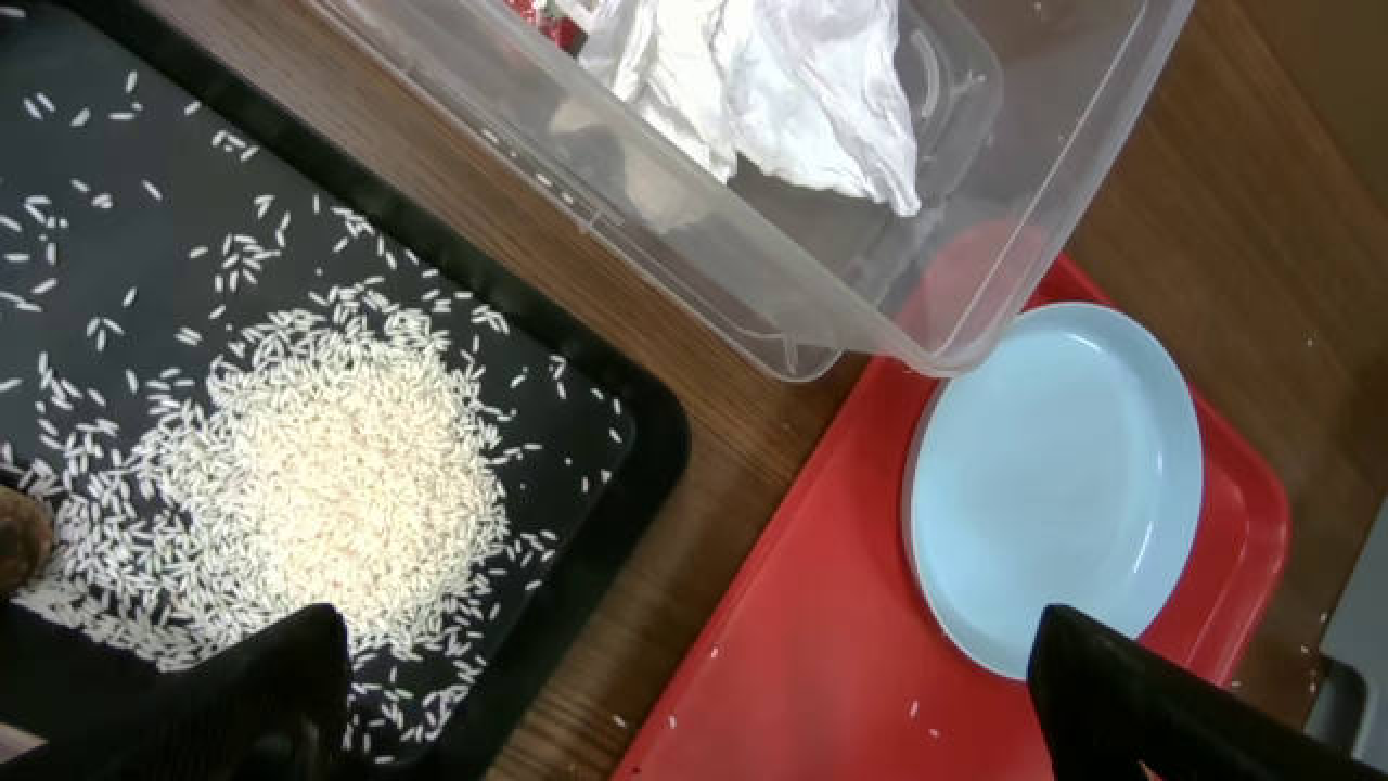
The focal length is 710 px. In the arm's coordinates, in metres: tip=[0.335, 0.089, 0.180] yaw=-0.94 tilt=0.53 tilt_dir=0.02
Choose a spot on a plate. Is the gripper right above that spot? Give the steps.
Plate: at (1052, 467)
Going straight down, the gripper lands at: (536, 466)
Error right in the image ≈ 0.259 m
Error up in the image ≈ -0.008 m
Image right, in the arm's axes = (cos(yaw), sin(yaw)) = (cos(-0.94), sin(-0.94)) = (0.590, -0.808)
Image up, in the arm's axes = (-sin(yaw), cos(yaw)) = (0.808, 0.590)
Move = error right · image right + error up · image up = 0.259 · (0.590, -0.808) + (-0.008) · (0.808, 0.590) = (0.146, -0.214) m
Goal = tip + move = (0.335, 0.089) + (0.146, -0.214) = (0.481, -0.125) m
Distance to move = √(0.146² + (-0.214)²) = 0.259 m
Lined up (within 0.02 m)? 0.259 ≥ 0.02, so no
